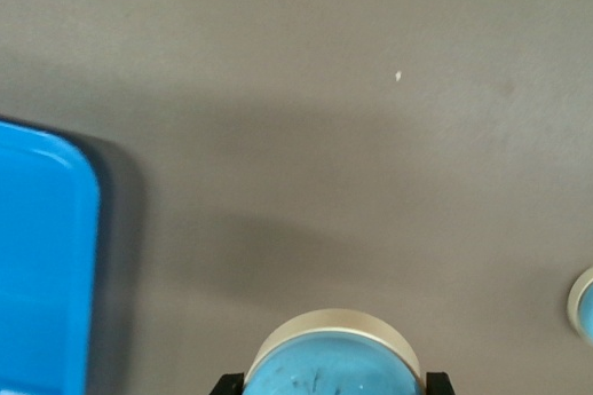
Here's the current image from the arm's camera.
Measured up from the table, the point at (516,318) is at 0.0 inches.
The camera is 11.9 inches above the table.
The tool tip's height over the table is 6.3 inches.
